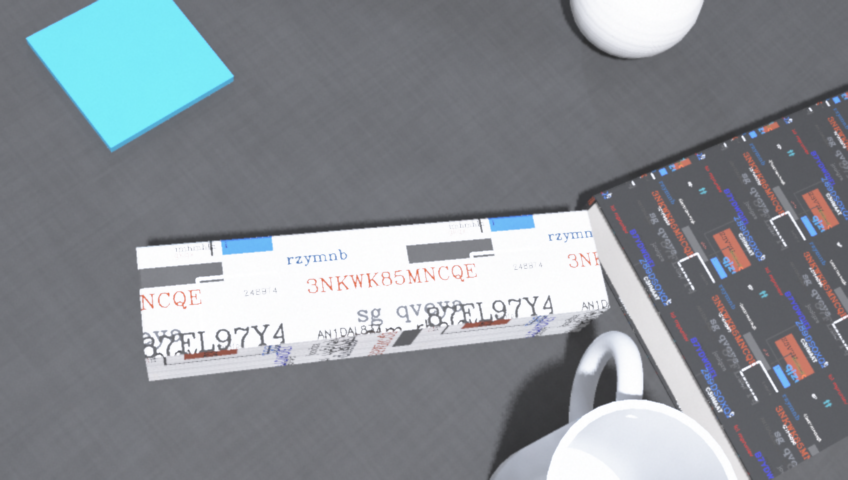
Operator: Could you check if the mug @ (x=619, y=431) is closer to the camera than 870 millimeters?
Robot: yep
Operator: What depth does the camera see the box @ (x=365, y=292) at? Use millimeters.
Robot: 416 millimeters
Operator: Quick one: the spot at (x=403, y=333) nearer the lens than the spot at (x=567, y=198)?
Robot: yep
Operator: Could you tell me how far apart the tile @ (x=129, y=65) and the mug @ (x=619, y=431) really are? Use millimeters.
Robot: 274 millimeters
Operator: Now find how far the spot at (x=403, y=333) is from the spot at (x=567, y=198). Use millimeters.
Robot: 126 millimeters
